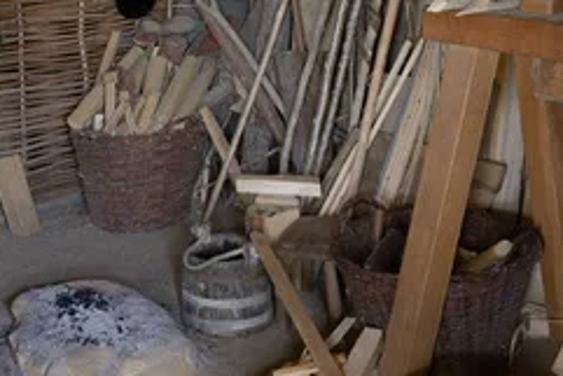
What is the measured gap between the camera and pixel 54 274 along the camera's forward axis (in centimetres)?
391

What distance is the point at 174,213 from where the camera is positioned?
14.4 ft

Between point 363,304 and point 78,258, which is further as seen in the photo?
point 78,258

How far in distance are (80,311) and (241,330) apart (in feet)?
1.92

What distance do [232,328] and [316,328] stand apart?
318 mm

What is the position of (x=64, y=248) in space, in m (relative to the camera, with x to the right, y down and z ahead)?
(-0.97, 0.27, 4.15)

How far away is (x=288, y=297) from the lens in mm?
3205

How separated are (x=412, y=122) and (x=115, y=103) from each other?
4.88 feet

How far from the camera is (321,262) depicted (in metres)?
3.54

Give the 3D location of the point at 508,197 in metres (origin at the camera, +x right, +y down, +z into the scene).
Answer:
(0.77, 0.02, 3.35)

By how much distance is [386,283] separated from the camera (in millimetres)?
2847

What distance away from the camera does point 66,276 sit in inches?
153

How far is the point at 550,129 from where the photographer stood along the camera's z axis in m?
2.70

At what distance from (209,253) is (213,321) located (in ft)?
1.08

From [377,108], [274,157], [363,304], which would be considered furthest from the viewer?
[274,157]

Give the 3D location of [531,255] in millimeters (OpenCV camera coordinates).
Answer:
(738, 194, 2939)

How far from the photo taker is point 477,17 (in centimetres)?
225

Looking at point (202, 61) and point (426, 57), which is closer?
point (426, 57)

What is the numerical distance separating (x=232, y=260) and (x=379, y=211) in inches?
24.5

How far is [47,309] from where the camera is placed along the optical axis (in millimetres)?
3419

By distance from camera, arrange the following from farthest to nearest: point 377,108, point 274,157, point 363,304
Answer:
point 274,157 → point 377,108 → point 363,304

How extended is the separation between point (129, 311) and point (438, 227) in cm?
133

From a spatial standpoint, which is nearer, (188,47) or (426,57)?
(426,57)
